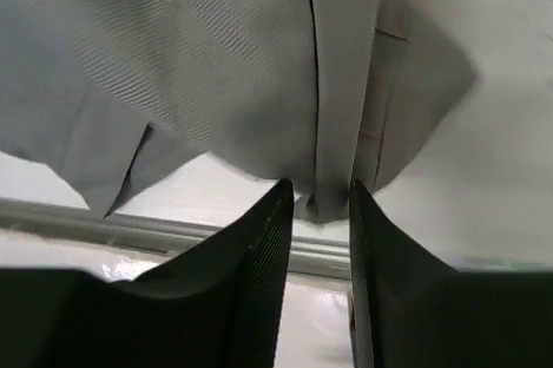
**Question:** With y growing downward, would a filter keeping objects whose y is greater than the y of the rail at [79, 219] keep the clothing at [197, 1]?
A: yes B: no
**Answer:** B

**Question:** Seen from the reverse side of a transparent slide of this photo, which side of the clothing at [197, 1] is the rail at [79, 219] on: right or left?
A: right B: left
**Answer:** A

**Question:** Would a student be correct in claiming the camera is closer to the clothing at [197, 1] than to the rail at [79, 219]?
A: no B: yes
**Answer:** B

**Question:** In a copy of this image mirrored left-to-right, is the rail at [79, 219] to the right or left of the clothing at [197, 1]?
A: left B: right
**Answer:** B

